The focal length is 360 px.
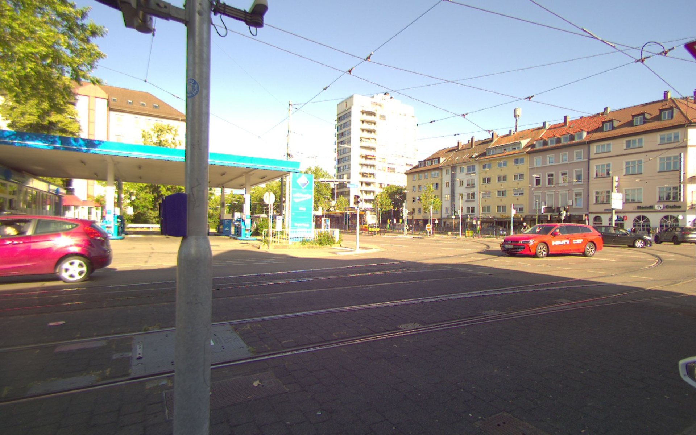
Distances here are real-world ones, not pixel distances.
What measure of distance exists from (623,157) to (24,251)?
63553 mm

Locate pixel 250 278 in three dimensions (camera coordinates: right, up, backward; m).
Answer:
(-2.30, -1.29, -8.18)

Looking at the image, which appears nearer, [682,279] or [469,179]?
[682,279]

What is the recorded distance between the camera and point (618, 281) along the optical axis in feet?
28.0

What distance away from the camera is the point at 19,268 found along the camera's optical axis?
735 cm

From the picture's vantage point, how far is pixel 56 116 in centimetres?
4267

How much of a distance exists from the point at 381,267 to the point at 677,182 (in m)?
54.0

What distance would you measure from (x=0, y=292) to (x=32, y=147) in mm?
16545

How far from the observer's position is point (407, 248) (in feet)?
63.2

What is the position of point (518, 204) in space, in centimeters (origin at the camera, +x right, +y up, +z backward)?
(3072, 265, -6518)

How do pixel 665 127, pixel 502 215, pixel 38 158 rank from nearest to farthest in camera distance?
pixel 38 158 < pixel 665 127 < pixel 502 215

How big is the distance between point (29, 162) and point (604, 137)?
6619 cm

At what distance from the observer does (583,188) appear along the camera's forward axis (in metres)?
55.4

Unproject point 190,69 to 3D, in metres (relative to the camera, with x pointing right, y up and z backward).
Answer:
(-0.70, 0.63, -1.56)

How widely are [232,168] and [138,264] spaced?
1422 cm

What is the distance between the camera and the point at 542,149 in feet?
200

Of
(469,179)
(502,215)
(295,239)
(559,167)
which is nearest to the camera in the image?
(295,239)

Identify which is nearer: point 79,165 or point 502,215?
point 79,165

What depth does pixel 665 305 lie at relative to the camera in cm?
615

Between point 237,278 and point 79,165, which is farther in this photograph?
point 79,165

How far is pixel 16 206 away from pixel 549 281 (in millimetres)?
31562

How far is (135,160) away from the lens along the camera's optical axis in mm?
22140

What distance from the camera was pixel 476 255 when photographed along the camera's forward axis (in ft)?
48.5
